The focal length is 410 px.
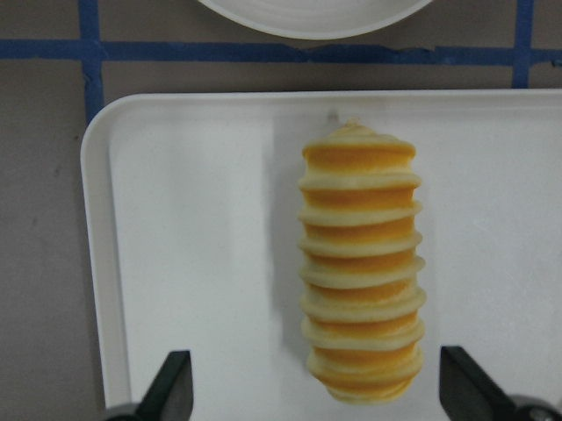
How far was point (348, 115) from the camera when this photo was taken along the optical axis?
22.8cm

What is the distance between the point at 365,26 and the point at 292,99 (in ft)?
0.168

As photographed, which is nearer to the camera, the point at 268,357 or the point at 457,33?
the point at 457,33

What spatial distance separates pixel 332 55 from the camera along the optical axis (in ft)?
0.733

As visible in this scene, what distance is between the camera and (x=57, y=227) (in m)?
0.230

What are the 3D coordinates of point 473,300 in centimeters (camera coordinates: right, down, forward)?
(11.9, 5.6, 25.4)

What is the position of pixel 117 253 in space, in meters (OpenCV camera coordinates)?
(-0.095, 0.024, 0.233)

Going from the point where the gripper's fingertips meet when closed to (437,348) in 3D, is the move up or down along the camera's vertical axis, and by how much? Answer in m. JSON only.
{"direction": "down", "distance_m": 0.030}

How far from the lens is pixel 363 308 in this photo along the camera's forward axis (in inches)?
8.13

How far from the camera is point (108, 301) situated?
235 millimetres

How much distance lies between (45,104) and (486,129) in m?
0.246

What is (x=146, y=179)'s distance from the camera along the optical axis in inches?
8.93

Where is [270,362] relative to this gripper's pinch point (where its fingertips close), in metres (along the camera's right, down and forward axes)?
(-0.020, 0.036, 0.091)

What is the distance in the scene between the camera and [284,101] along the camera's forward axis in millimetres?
223

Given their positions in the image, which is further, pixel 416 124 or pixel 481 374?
pixel 416 124

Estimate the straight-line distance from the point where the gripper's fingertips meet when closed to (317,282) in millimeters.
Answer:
54

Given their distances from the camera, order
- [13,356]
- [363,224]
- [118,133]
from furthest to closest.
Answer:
[13,356], [118,133], [363,224]

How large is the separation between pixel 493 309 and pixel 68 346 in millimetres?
261

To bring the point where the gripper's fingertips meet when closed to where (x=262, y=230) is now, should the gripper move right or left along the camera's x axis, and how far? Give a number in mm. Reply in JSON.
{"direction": "left", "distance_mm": 24}

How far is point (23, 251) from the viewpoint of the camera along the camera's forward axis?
231 mm

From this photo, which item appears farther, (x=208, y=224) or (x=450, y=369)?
(x=208, y=224)

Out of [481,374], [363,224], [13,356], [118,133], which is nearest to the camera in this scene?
[481,374]

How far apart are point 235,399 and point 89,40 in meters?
0.223

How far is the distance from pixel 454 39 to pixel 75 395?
305mm

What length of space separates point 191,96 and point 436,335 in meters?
0.205

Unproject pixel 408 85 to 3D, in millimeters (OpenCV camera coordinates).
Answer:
(71, -70, 230)

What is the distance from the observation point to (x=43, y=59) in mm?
214
